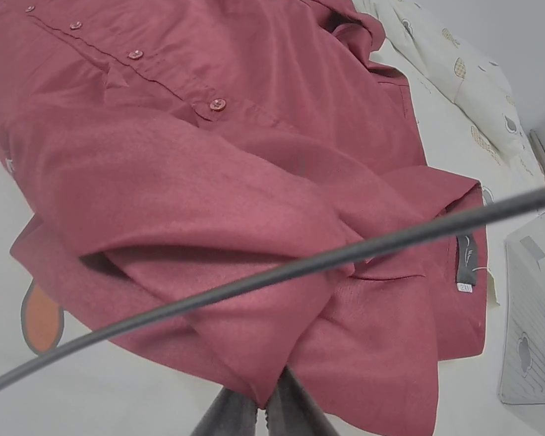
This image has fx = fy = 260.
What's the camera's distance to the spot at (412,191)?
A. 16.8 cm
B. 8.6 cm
A
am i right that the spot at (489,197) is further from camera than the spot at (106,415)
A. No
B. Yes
B
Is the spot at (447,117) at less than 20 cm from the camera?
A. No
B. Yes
A
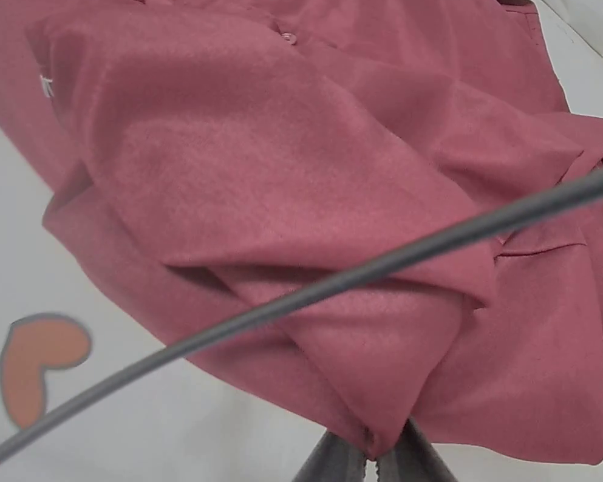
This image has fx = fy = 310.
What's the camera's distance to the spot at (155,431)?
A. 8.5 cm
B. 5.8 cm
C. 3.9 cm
A
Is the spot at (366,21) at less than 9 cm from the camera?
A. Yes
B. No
B
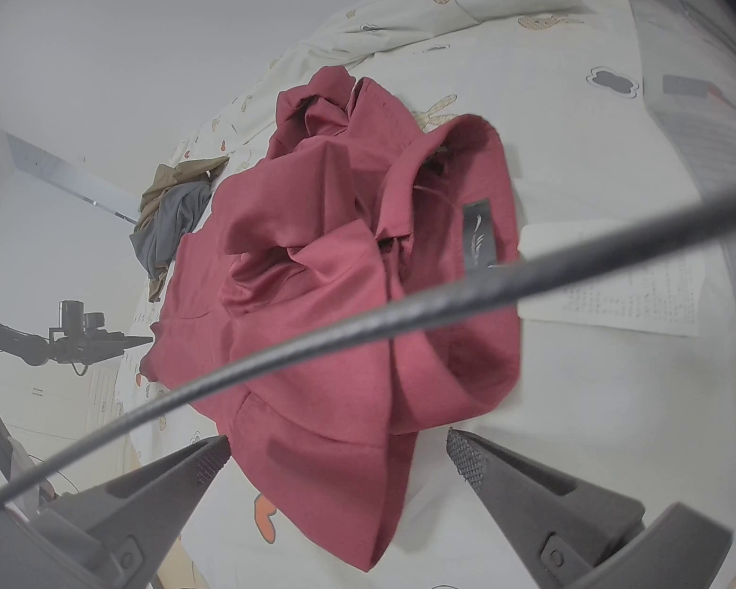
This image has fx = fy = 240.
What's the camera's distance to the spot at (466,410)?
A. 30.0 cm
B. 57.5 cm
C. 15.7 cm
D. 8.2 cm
D
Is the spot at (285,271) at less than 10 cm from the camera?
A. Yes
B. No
B
